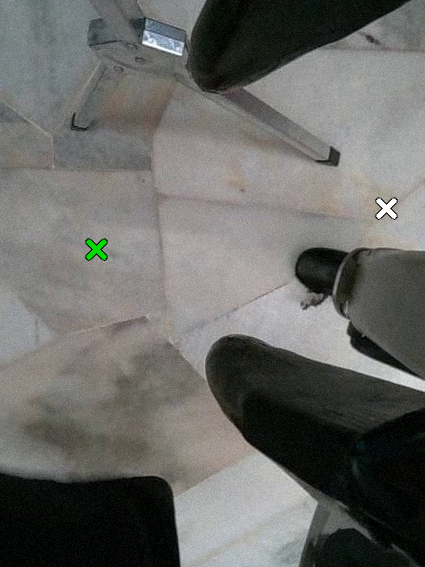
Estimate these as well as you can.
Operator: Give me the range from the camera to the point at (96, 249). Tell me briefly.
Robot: Roughly 63.8 centimeters from the viewpoint.
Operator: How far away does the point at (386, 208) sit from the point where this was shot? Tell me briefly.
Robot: Looks like 61.4 centimeters.
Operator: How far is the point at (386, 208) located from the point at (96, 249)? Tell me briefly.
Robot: My estimate is 45.0 centimeters.
